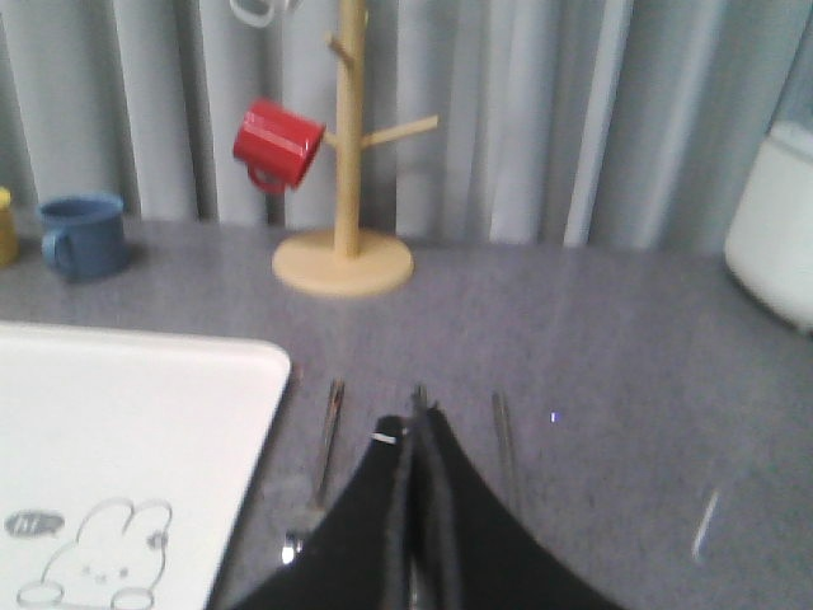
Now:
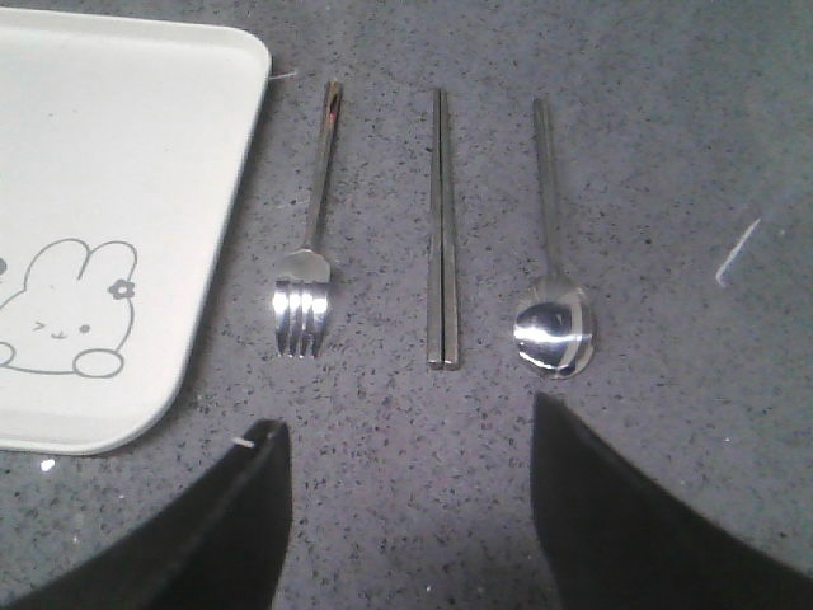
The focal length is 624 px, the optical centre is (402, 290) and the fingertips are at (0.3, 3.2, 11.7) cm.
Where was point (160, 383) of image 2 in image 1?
out of view
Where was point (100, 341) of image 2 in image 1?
[136, 581]
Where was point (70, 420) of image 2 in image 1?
out of view
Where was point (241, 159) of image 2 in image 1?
[263, 437]
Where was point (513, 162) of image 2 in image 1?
[479, 438]
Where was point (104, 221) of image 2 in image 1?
[147, 487]
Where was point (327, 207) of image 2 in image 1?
[329, 474]
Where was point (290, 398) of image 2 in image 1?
out of view
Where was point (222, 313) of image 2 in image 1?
[240, 559]
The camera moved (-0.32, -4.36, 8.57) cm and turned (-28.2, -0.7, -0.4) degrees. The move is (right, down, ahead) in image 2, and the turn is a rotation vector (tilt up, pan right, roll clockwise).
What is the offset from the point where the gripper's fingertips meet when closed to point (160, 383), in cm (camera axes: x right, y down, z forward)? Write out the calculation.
Same point in image 1: out of view, so can't triangulate
Estimated depth ≈ 26.2 cm
Right of the camera = (x - centre x) · depth / focal length = (160 - 402) · 26.2 / 624 = -10.2 cm
Down from the camera = (y - centre y) · depth / focal length = (383 - 290) · 26.2 / 624 = 3.9 cm
From the fingertips = (right, down, depth) - fingertips = (-10.2, 3.9, 26.2) - (0.3, 3.2, 11.7) = (-10.5, 0.7, 14.5) cm
Would closing now pinch that exact spot? no
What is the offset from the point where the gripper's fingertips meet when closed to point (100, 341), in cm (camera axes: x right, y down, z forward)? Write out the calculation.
Same point in image 1: (136, 581)
Lens distortion: small
Without the rotation = (136, 581) rotated by (28.2, 0.7, 0.4) degrees = (168, 253)
Disparity in y = 253 - 341 = -88 px
Pixels from centre = 253 - 290 = -37 px
Depth = (focal length · move down - pixels from centre · move ahead) / disparity = (624 · (-4.36) - (-37) · 8.57) / (-88) = (-2720.64 - (-317.09)) / (-88) = -2403.55 / (-88) = 27.3 cm
Right of the camera = (x - centre x) · depth / focal length = (100 - 402) · 27.3 / 624 = -13.2 cm
Down from the camera = (y - centre y) · depth / focal length = (341 - 290) · 27.3 / 624 = 2.2 cm
From the fingertips = (right, down, depth) - fingertips = (-13.2, 2.2, 27.3) - (0.3, 3.2, 11.7) = (-13.5, -1.0, 15.6) cm
Would closing now pinch that exact spot? no
